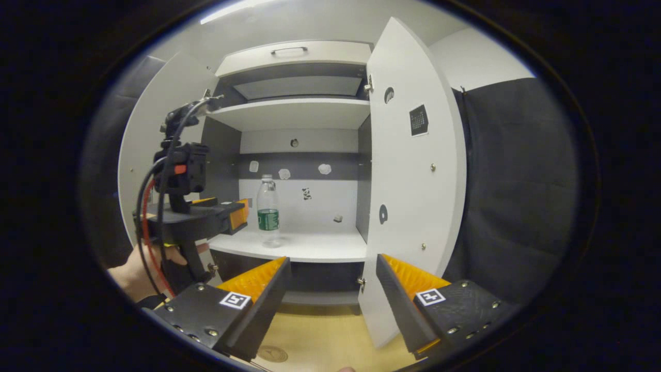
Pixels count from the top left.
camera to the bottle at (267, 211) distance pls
Approximately 16.9 in.
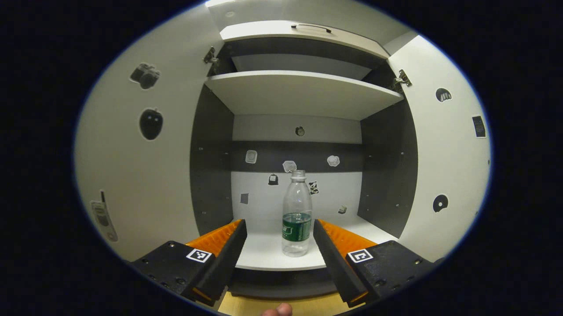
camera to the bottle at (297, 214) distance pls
Approximately 9.9 in.
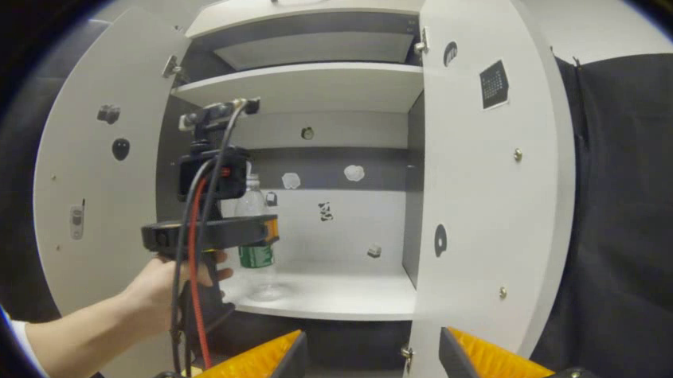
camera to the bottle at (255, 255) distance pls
Approximately 15.0 in.
